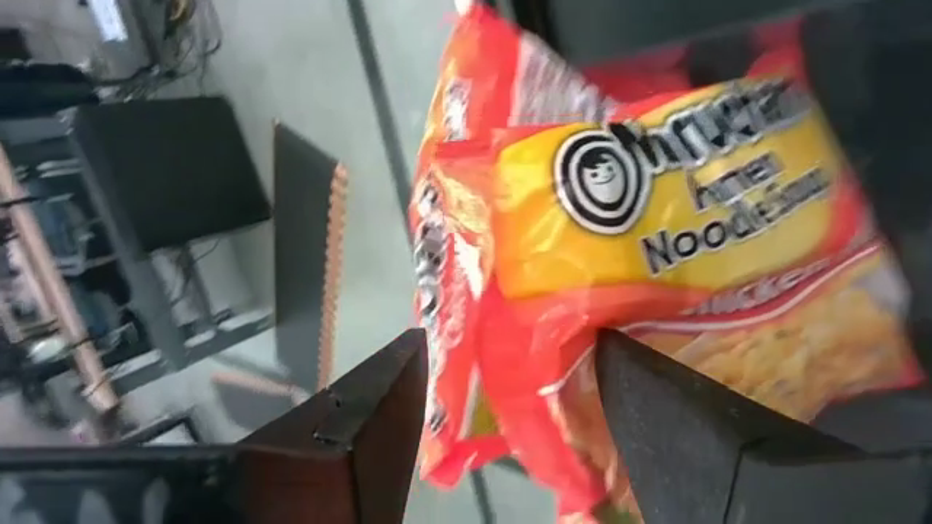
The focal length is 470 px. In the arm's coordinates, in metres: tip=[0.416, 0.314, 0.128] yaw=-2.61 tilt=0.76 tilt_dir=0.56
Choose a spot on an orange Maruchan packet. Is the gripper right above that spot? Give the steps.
Orange Maruchan packet: pixel (685, 235)
Spot straight below the gripper: (513, 349)
Offset right in the image: about 0.024 m
Offset up in the image: about 0.027 m
Image right, in the arm's axes = (cos(yaw), sin(yaw)) = (cos(-2.61), sin(-2.61)) = (-0.862, -0.507)
Image up, in the arm's axes = (-sin(yaw), cos(yaw)) = (0.507, -0.862)
Move = offset right * image right + offset up * image up = 0.024 * (-0.862, -0.507) + 0.027 * (0.507, -0.862) = (-0.007, -0.035) m
Target = tip + move = (0.416, 0.314) + (-0.007, -0.035) = (0.409, 0.279) m
Distance to move = sqrt((-0.007)^2 + (-0.035)^2) = 0.036 m
Lined up (within 0.02 m)? 0.036 >= 0.02, so no
